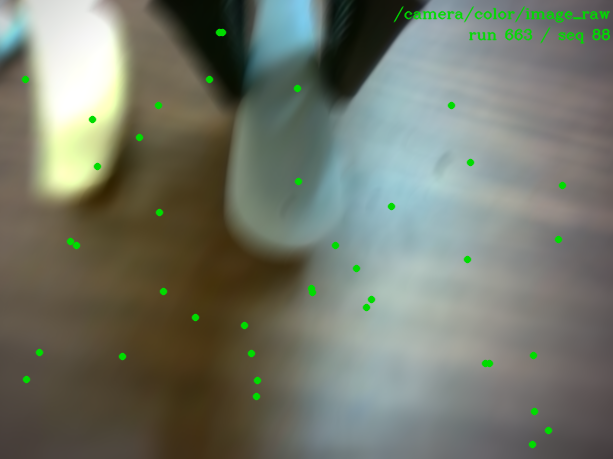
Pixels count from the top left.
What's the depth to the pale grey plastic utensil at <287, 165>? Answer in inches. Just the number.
3.3
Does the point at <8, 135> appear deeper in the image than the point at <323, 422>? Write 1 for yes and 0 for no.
1
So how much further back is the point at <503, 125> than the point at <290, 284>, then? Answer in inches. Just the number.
1.1
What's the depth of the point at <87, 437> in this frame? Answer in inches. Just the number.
2.7
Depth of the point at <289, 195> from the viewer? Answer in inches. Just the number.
3.2
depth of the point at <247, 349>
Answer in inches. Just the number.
3.1
